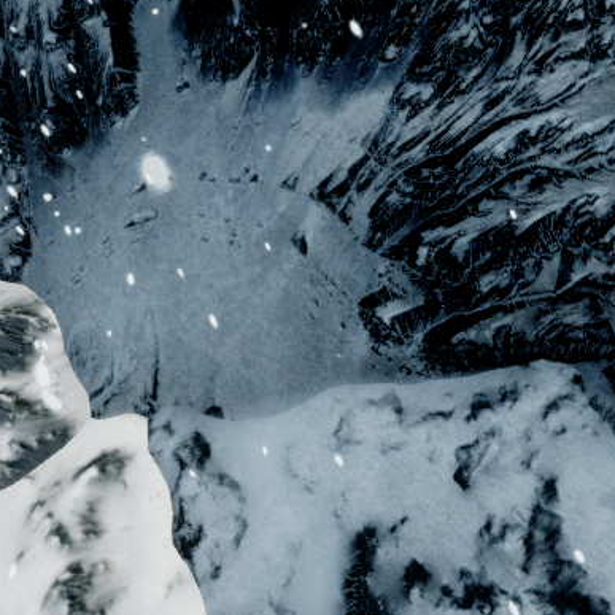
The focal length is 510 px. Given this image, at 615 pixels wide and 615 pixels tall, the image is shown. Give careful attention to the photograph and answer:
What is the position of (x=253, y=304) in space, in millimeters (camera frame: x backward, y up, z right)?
(-4525, 48, -484)

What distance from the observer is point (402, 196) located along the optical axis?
386cm

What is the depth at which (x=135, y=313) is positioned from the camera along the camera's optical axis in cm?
510

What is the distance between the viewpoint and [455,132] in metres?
3.65

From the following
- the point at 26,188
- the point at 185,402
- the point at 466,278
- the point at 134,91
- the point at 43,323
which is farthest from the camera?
the point at 26,188

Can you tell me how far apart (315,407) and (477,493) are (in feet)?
4.49

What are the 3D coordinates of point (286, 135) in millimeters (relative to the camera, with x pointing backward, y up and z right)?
(-4781, 1671, -202)

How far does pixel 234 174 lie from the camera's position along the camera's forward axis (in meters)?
5.03

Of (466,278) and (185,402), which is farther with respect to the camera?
(185,402)

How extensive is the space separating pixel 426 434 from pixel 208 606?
1.98 metres

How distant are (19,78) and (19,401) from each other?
447cm

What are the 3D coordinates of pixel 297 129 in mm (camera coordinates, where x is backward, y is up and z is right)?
(-4717, 1710, -94)

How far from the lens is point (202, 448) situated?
4.38 m

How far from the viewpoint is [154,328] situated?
493cm

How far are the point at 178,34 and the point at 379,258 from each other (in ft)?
13.3

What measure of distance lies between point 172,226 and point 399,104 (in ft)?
8.51

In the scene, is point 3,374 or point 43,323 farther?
point 43,323

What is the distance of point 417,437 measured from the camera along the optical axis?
12.0ft

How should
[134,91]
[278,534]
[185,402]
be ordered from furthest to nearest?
1. [134,91]
2. [185,402]
3. [278,534]

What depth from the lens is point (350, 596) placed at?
3.40 meters

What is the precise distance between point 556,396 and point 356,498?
1.52m

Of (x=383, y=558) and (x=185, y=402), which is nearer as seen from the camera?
(x=383, y=558)

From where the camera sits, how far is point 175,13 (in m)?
5.90
